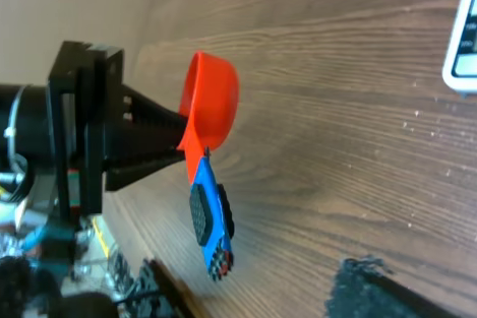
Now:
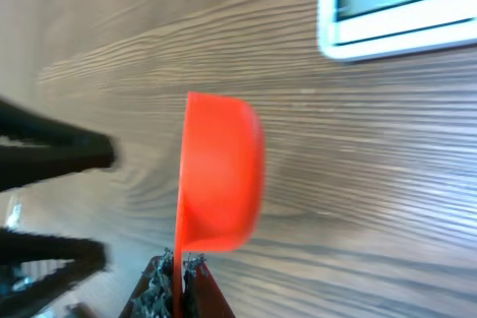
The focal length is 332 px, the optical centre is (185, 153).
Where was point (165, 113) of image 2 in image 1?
[265, 108]
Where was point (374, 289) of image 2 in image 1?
[451, 300]
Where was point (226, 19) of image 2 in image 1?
[342, 31]
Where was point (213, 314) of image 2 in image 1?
on the gripper
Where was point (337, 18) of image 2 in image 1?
[460, 51]
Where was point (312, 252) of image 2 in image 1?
[393, 257]
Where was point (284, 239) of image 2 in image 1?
[367, 241]
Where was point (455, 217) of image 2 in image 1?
out of view
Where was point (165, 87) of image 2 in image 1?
[268, 85]
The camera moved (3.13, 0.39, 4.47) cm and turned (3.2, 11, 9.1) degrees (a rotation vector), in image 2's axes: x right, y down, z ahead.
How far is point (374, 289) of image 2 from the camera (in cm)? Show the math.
Same point in image 1: (451, 300)
Lens distortion: small
With the camera's turn undone = (451, 300) rotated by (-3.2, -11, -9.1) degrees = (382, 267)
Shift in y = 267 - 289 = -22 px
Pixels from centre = 267 - 153 = 114 px
Depth = (focal length * move down - pixels from centre * move ahead) / shift = (332 * 0.39 - 114 * 4.47) / (-22) = (129.48 - 509.58) / (-22) = -380.1 / (-22) = 17.3 cm
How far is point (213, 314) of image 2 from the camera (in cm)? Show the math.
Same point in image 1: it moves with the camera, so can't triangulate
Depth by eye ≈ 6.2 cm
